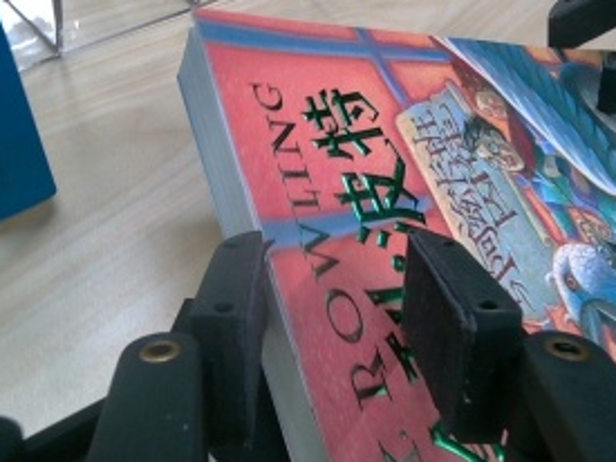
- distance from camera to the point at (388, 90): 14 centimetres.
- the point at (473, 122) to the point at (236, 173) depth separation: 5 centimetres.
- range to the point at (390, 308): 10 centimetres.
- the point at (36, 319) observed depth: 15 centimetres.
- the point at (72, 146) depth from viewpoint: 18 centimetres.
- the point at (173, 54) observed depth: 23 centimetres.
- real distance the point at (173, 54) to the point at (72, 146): 7 centimetres.
